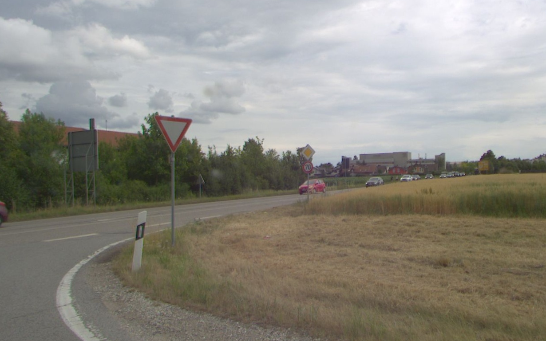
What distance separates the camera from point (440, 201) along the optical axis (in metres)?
16.1

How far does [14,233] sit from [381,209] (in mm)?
12691

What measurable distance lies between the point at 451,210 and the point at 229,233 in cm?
853

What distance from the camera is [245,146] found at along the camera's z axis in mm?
68715

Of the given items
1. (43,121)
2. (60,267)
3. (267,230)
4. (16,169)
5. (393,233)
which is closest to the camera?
(60,267)

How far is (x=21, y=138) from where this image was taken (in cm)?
3617

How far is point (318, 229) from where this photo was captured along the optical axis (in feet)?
40.6

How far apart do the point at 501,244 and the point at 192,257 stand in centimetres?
692

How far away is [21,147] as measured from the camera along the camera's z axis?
35.5 metres

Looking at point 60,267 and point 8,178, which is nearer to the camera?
point 60,267

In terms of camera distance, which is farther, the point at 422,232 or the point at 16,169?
the point at 16,169

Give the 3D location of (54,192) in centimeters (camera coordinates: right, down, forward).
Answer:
(-1509, 147, 3211)

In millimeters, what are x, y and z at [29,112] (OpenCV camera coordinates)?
(-20840, -4788, 40184)

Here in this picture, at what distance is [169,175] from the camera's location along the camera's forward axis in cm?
4477

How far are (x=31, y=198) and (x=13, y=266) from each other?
25.5 metres

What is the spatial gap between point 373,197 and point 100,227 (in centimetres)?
1001

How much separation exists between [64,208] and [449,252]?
80.1ft

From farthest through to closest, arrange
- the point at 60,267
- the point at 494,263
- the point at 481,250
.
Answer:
the point at 481,250
the point at 60,267
the point at 494,263

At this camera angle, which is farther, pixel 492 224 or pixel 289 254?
pixel 492 224

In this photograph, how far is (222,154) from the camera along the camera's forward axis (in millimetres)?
51838

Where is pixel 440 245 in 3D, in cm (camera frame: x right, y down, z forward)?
(386, 167, 968)

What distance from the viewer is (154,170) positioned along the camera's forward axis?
140ft

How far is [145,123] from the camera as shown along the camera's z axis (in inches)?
1723
